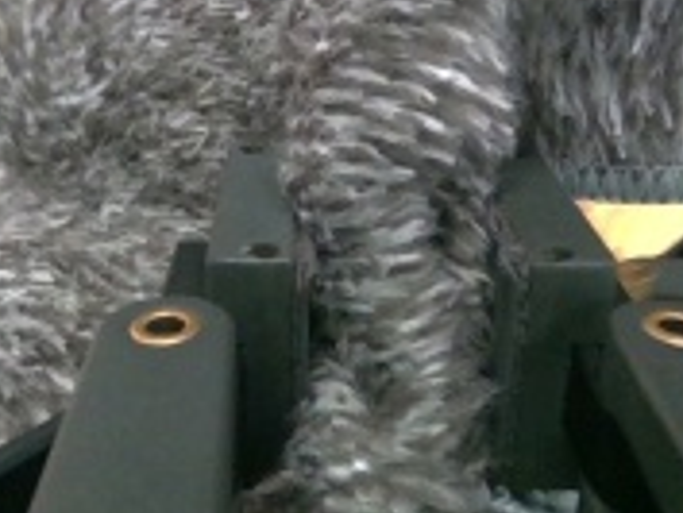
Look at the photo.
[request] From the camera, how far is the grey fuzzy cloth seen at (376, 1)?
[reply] That's 89 mm.
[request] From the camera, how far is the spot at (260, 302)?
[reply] That's 82 mm.
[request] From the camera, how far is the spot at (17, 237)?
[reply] That's 119 mm.
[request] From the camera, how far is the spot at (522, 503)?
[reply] That's 88 mm.
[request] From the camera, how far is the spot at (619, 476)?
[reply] That's 74 mm.
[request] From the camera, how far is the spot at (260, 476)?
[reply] That's 87 mm.
